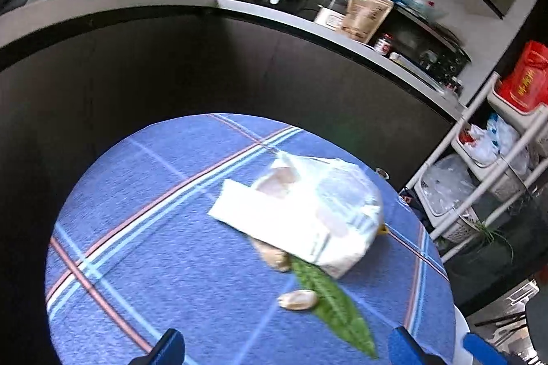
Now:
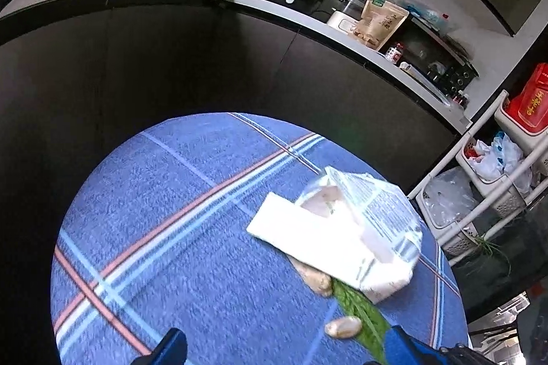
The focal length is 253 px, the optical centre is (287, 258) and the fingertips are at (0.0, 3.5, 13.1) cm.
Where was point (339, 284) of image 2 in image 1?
[295, 260]
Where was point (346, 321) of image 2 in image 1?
[300, 294]
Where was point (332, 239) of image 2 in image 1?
[286, 217]
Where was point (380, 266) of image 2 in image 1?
[336, 241]
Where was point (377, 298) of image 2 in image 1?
[336, 273]
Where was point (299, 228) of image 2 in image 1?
[254, 209]
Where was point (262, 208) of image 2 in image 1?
[222, 194]
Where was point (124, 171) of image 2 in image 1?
[109, 171]
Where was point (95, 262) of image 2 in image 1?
[81, 245]
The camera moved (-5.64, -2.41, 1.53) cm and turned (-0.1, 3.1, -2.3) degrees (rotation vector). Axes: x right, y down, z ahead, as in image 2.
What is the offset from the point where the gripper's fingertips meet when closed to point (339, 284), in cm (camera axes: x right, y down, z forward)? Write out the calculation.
In image 1: (295, 260)
Lens distortion: small
Without the rotation = (295, 260) rotated by (0.1, -3.1, 2.3) degrees = (281, 260)
Parallax in x = 281 - 339 = -58 px
Pixels from centre = 281 - 287 = -6 px
Depth = (focal length · move right - pixels from centre · move ahead) / parallax = (253 · (-5.64) - (-6) · 1.53) / (-58) = (-1426.92 - (-9.18)) / (-58) = -1417.74 / (-58) = 24.4 cm
Right of the camera = (x - centre x) · depth / focal length = (339 - 287) · 24.4 / 253 = 5.0 cm
Down from the camera = (y - centre y) · depth / focal length = (284 - 258) · 24.4 / 253 = 2.5 cm
Offset = (right, down, depth) - fingertips = (5.0, 2.5, 24.4) - (0.0, 3.5, 13.1) = (5.0, -1.0, 11.3) cm
Would closing now pinch that exact spot? no
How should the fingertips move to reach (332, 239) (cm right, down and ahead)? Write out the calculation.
In image 1: (286, 217)
Lens distortion: small
Without the rotation = (286, 217) rotated by (0.1, -3.1, 2.3) degrees = (274, 216)
Parallax in x = 274 - 332 = -58 px
Pixels from centre = 274 - 287 = -13 px
Depth = (focal length · move right - pixels from centre · move ahead) / parallax = (253 · (-5.64) - (-13) · 1.53) / (-58) = (-1426.92 - (-19.89)) / (-58) = -1407.03 / (-58) = 24.3 cm
Right of the camera = (x - centre x) · depth / focal length = (332 - 287) · 24.3 / 253 = 4.3 cm
Down from the camera = (y - centre y) · depth / focal length = (239 - 258) · 24.3 / 253 = -1.8 cm
Offset = (right, down, depth) - fingertips = (4.3, -1.8, 24.3) - (0.0, 3.5, 13.1) = (4.3, -5.3, 11.2) cm
Would closing now pinch that exact spot? no
